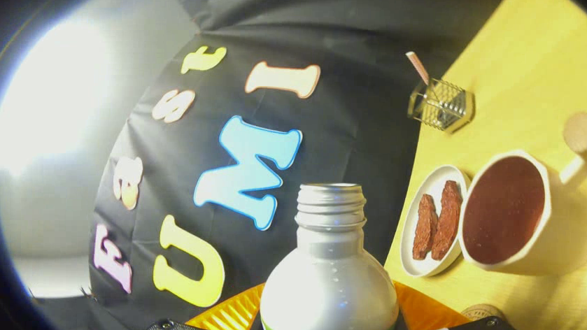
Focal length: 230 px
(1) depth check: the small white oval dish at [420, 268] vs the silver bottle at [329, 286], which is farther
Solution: The more distant is the small white oval dish.
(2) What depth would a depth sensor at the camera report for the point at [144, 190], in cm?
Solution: It's 76.7 cm away.
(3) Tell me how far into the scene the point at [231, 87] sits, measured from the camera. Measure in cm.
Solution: I'd estimate 85.4 cm.
